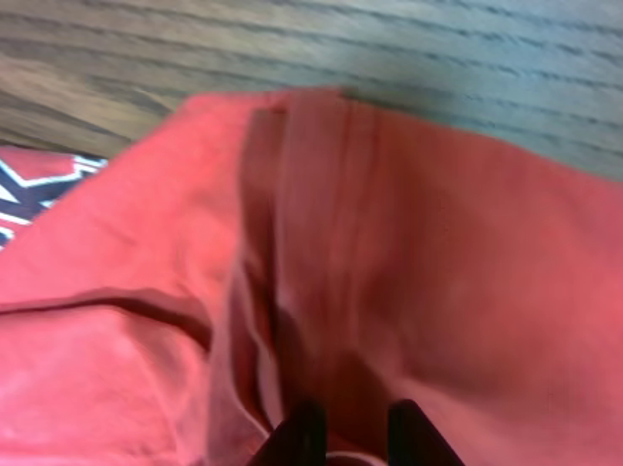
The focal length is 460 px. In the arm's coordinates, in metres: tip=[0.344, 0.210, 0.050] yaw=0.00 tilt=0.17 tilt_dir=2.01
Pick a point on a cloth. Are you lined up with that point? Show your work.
Cloth: at (325, 250)
Going straight down, the gripper lands at: (364, 344)
Error right in the image: about -0.011 m
Error up in the image: about 0.027 m
Image right, in the arm's axes = (cos(yaw), sin(yaw)) = (cos(0.00), sin(0.00)) = (1.000, 0.000)
Image up, in the arm's axes = (-sin(yaw), cos(yaw)) = (0.000, 1.000)
Move = error right * image right + error up * image up = -0.011 * (1.000, 0.000) + 0.027 * (0.000, 1.000) = (-0.011, 0.027) m
Goal = tip + move = (0.344, 0.210) + (-0.011, 0.027) = (0.333, 0.237) m
Distance to move = sqrt((-0.011)^2 + 0.027^2) = 0.029 m
Lined up (within 0.02 m)? 0.029 >= 0.02, so no
